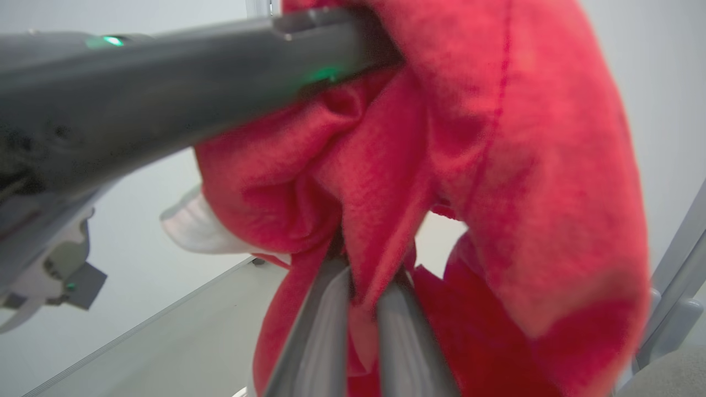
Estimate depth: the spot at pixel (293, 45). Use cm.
6.4 centimeters
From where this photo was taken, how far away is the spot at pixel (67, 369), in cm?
50.7 centimeters
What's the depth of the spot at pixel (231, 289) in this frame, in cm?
83.4 centimeters
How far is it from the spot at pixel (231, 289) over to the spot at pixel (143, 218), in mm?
367 millimeters
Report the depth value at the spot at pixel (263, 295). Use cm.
80.5 centimeters
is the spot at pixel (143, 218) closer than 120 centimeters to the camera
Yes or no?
yes
